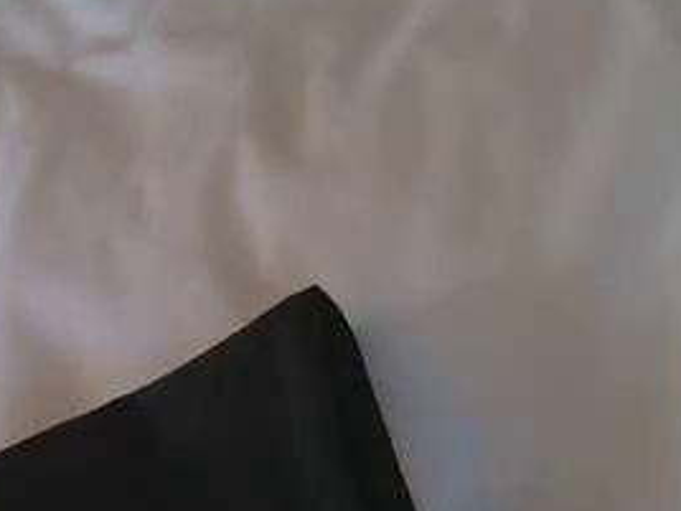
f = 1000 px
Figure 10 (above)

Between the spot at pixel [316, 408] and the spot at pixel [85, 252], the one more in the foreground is the spot at pixel [316, 408].
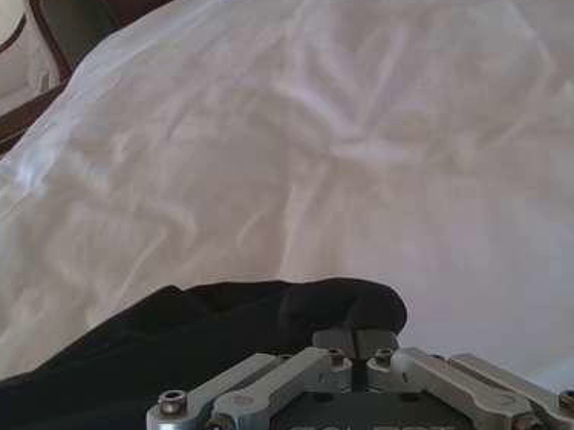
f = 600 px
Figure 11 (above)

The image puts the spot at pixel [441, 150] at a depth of 0.42 m.
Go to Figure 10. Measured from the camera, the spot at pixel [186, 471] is 0.24 m away.
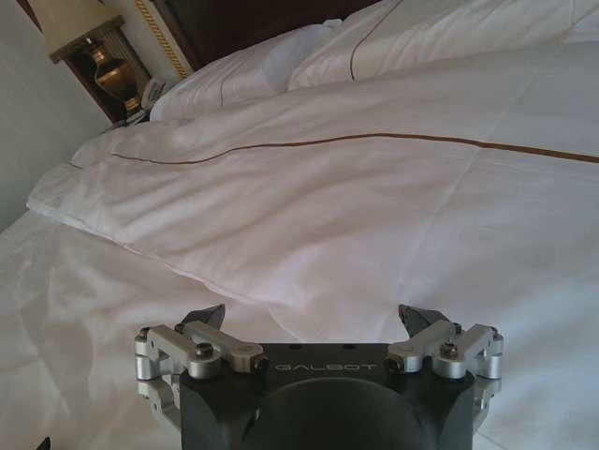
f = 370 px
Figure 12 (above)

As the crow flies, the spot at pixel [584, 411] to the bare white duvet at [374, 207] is 0.16 m.
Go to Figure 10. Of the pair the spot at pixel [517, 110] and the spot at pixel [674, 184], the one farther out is the spot at pixel [517, 110].
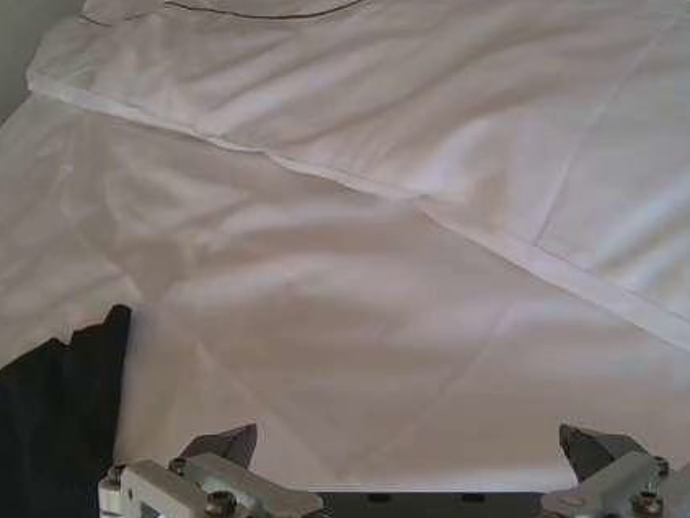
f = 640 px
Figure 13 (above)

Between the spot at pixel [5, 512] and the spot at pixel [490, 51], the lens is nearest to the spot at pixel [490, 51].
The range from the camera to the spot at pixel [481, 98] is 0.43 m.
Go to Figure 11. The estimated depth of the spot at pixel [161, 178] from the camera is 0.65 m.
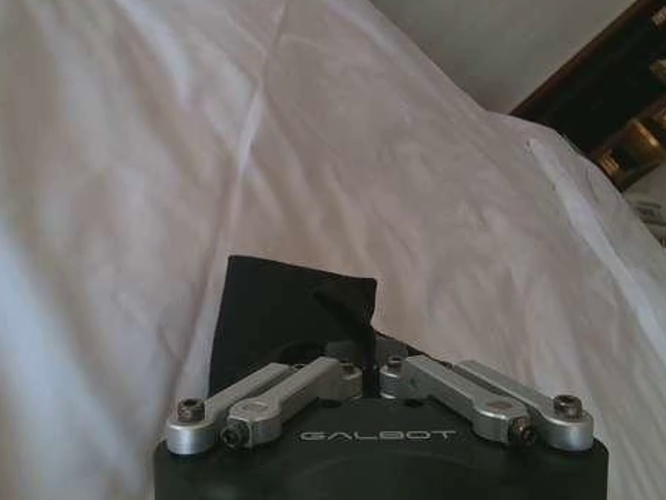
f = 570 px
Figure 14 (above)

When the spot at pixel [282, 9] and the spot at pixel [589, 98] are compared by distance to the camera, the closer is the spot at pixel [282, 9].
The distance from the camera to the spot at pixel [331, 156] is 0.56 m.
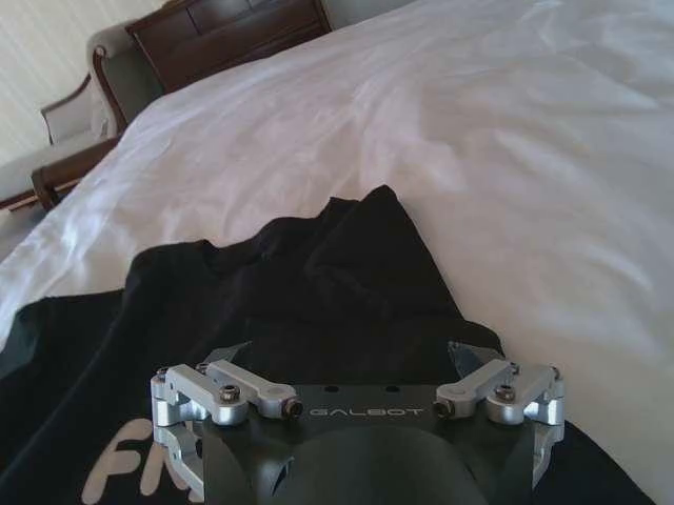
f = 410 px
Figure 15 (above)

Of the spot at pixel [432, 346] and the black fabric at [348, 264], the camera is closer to the spot at pixel [432, 346].
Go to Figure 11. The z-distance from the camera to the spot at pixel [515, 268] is 0.29 m.
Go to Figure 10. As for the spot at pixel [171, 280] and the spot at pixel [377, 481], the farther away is the spot at pixel [171, 280].
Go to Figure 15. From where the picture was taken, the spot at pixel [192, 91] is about 1.15 m away.
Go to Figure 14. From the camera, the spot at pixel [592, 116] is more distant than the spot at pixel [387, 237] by 2.81 m.
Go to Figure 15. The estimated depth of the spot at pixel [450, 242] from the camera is 0.31 m.
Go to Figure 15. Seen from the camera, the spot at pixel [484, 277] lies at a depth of 0.28 m.
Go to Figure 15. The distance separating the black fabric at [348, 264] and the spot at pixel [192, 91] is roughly 1.04 m.
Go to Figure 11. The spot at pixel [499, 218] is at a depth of 0.33 m.
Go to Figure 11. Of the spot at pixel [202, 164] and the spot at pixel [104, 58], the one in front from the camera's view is the spot at pixel [202, 164].
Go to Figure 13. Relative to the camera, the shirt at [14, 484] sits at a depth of 0.56 m.
